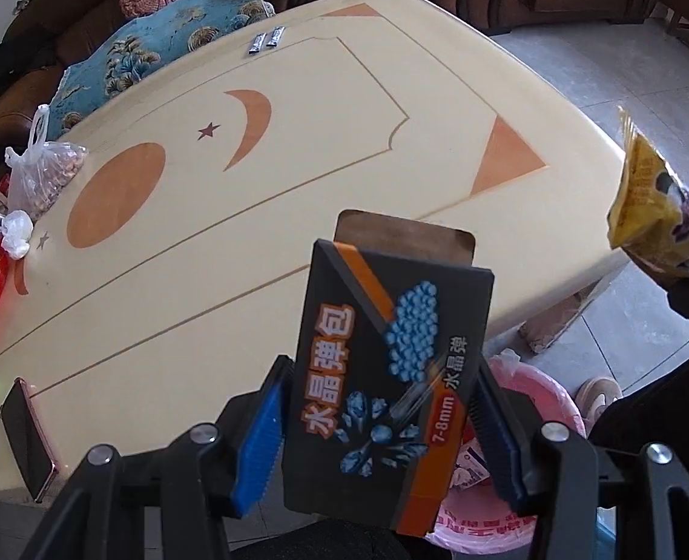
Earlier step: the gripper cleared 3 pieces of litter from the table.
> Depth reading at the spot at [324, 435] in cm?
about 9.8 cm
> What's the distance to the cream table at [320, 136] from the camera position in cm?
about 42.0 cm
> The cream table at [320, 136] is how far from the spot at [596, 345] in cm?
about 68.0 cm
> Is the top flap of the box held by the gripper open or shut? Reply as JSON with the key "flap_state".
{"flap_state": "open"}
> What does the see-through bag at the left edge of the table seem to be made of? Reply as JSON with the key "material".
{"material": "plastic"}
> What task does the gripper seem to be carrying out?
Picking up and moving a small box, perhaps to throw it away
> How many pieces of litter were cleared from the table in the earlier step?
3 pieces
